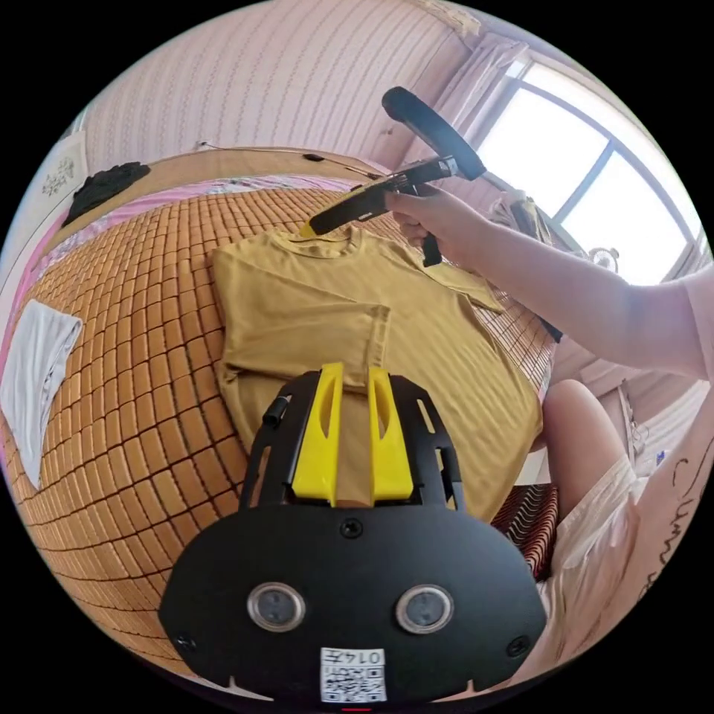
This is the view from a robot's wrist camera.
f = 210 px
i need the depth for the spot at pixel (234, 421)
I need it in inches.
7.2 in

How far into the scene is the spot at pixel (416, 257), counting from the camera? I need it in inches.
19.5 in

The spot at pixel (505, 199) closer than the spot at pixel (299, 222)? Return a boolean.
False

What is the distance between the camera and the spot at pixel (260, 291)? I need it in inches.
10.9 in

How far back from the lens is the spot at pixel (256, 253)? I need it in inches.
12.3 in

